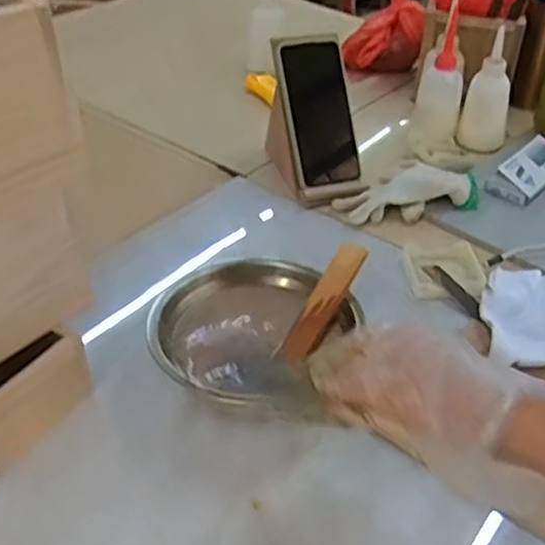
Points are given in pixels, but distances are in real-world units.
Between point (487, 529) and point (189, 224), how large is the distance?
0.46 m

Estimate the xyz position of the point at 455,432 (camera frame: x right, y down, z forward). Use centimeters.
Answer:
(10.3, 9.0, 36.8)

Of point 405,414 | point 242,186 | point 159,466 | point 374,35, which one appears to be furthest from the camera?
point 374,35

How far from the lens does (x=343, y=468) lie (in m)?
0.51

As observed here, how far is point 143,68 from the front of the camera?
4.064 feet

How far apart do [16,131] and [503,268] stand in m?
0.51

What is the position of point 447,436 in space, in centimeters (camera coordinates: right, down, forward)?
(9.9, 9.3, 36.8)

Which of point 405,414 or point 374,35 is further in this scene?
point 374,35

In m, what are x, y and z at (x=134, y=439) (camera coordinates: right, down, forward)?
(-0.109, 0.133, 0.535)

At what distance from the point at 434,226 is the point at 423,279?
0.387ft

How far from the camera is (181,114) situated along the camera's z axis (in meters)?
1.12

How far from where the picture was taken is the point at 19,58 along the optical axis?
14.15 inches

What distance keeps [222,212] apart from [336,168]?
6.21 inches

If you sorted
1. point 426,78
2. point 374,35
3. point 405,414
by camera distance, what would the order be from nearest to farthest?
point 405,414
point 426,78
point 374,35

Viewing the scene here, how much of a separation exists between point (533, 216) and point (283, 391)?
0.54 metres

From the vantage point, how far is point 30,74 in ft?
1.21

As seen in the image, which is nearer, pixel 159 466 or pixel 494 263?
pixel 159 466

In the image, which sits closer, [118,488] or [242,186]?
[118,488]

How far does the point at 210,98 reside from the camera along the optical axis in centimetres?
112.2

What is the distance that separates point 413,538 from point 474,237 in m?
0.41

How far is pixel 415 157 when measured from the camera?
2.958ft

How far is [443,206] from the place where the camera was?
81.3 cm

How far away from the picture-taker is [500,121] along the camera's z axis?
96.2 cm
